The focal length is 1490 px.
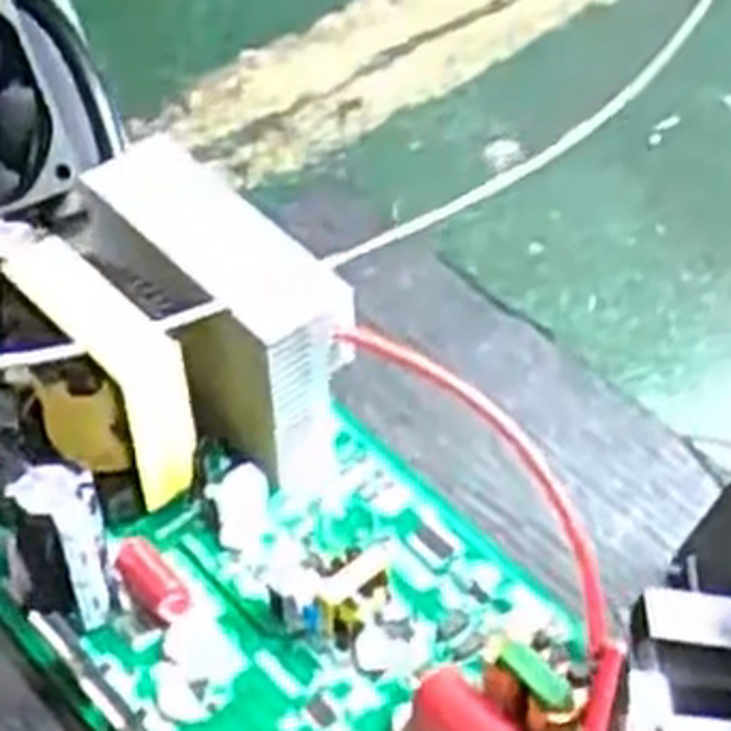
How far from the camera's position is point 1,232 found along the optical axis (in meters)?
0.35

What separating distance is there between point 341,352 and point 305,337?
0.035 feet

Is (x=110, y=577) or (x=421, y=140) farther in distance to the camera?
(x=421, y=140)

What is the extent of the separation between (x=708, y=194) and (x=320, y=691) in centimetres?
18.9

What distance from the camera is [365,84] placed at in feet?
1.47

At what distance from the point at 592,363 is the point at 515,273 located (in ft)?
0.11

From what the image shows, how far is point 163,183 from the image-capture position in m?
0.34

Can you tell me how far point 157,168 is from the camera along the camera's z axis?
1.131 feet

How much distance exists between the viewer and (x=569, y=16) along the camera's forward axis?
47.3cm

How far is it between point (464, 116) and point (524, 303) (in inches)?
2.97

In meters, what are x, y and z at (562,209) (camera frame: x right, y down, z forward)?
(0.053, -0.042, 0.409)

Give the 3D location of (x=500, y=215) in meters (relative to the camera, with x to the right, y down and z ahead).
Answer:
(0.036, -0.040, 0.402)

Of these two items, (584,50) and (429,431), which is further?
(584,50)

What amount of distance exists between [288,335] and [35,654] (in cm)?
8.8

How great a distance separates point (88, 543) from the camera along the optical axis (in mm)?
302

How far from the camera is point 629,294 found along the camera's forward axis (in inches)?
15.46

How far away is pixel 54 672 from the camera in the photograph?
12.37 inches

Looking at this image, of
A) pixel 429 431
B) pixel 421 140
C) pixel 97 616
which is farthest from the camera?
pixel 421 140

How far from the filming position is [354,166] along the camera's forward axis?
42.8 cm

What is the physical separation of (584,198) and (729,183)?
43 mm

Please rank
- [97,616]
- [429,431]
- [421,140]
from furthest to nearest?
[421,140]
[429,431]
[97,616]

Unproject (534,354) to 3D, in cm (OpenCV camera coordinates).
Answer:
(4.3, -0.3, 37.9)

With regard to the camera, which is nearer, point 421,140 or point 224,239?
point 224,239
